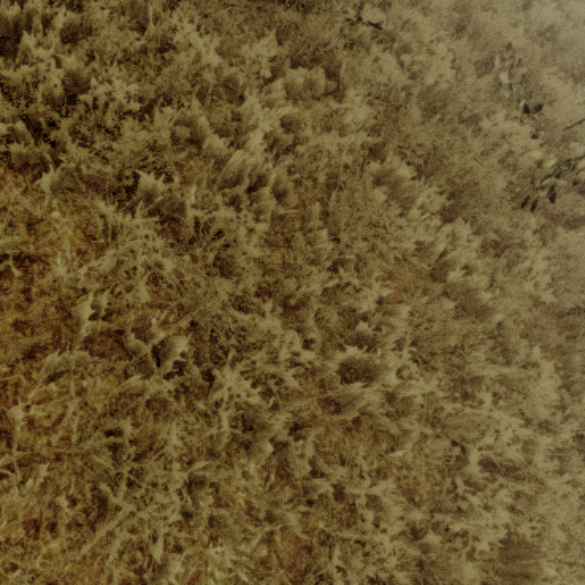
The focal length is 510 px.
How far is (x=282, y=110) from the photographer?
4185 millimetres

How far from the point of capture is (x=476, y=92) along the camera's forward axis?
506 centimetres

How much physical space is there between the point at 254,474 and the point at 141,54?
3305mm

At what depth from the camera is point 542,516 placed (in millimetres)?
3897

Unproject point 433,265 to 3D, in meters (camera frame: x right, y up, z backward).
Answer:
(1.20, 0.27, -4.55)

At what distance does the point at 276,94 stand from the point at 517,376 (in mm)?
3113

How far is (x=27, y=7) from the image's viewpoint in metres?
3.32

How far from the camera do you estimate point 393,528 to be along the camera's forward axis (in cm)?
332

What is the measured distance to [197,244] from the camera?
3740mm

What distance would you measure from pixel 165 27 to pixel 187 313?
2365mm

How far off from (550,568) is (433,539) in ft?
2.84

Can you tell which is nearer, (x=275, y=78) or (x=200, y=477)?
(x=200, y=477)

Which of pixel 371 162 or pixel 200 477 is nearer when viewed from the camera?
pixel 200 477

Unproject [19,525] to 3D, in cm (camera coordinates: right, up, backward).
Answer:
(-148, -123, -281)

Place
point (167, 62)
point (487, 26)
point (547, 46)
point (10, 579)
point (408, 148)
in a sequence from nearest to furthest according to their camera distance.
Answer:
point (10, 579), point (167, 62), point (408, 148), point (487, 26), point (547, 46)

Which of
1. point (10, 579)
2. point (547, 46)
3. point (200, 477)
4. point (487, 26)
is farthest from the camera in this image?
point (547, 46)

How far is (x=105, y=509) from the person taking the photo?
3.02 meters

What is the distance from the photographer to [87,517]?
9.75ft

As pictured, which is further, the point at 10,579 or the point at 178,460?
the point at 178,460

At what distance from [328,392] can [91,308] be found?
5.71 feet

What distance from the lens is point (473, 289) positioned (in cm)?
464

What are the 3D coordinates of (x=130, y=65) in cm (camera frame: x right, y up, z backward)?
(-135, 190, -390)

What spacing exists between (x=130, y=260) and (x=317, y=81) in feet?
8.85
